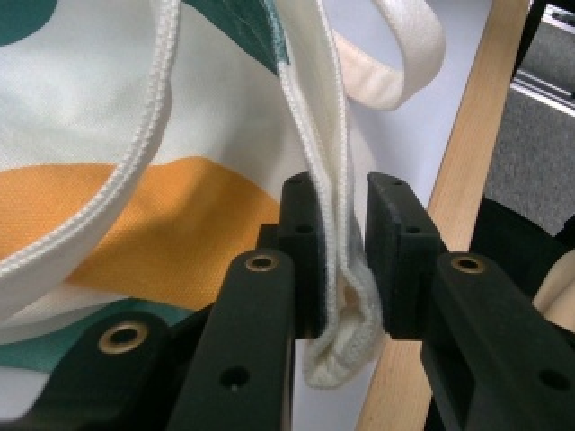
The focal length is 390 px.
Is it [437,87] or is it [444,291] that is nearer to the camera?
[444,291]

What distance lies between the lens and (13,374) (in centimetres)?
13.6

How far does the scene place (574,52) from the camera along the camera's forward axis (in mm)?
1124

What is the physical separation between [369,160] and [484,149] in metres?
0.075

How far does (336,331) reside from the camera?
8.8 centimetres

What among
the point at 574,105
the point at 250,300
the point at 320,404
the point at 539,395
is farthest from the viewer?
the point at 574,105

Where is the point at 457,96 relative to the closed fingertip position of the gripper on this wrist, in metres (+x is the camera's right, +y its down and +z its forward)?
(0.093, -0.070, 0.128)

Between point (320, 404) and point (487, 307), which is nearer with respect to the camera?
point (487, 307)

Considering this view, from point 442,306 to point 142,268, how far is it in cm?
7.8

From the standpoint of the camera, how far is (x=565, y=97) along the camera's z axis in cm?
102.2

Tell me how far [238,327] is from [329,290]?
30 millimetres

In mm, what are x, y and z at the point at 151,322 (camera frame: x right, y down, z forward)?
(-22, 18, 66)

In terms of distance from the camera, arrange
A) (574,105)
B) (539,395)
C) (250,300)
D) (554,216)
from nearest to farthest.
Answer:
1. (539,395)
2. (250,300)
3. (554,216)
4. (574,105)

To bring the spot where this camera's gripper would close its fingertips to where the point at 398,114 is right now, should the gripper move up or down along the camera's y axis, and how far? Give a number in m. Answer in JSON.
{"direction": "up", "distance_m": 0.054}

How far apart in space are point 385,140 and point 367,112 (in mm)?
21

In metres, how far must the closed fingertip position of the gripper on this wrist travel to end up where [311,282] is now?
0.030

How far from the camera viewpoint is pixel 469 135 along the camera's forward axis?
224mm

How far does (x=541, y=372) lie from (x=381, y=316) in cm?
3.9

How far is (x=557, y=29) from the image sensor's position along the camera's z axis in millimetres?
1161

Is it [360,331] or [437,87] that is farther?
[437,87]

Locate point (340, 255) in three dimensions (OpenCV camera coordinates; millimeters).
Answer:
(12, 9, 86)

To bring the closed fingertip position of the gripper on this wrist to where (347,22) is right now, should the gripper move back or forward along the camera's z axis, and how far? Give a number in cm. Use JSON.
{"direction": "forward", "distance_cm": 13.1}

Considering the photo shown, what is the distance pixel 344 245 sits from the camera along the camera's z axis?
8.7 cm

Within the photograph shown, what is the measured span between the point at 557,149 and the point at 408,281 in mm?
1147

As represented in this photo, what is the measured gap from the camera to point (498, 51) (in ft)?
0.844

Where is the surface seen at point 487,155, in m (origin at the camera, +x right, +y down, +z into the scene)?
(0.118, -0.035, 0.221)

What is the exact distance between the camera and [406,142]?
21.4 cm
